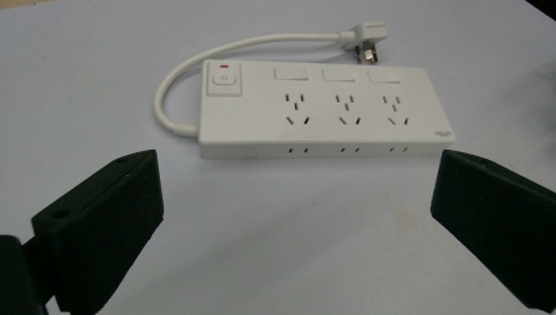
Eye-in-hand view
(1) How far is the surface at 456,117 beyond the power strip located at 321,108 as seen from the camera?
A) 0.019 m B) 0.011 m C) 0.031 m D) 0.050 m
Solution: D) 0.050 m
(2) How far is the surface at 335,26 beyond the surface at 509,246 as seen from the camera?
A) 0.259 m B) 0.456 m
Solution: A) 0.259 m
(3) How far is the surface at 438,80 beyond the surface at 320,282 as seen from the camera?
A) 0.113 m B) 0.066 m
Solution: A) 0.113 m
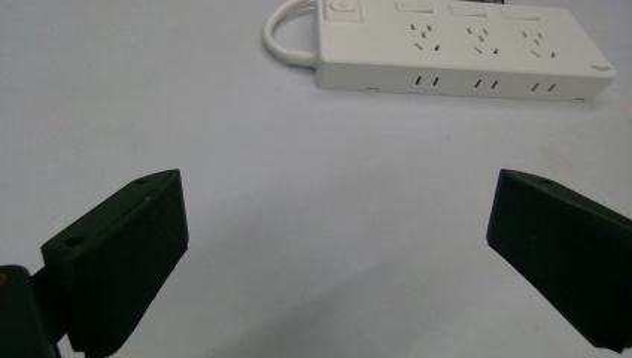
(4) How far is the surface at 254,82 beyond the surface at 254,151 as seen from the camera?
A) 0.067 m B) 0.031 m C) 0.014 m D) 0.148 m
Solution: B) 0.031 m
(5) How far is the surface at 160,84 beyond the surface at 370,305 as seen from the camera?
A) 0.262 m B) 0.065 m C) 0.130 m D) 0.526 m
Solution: B) 0.065 m
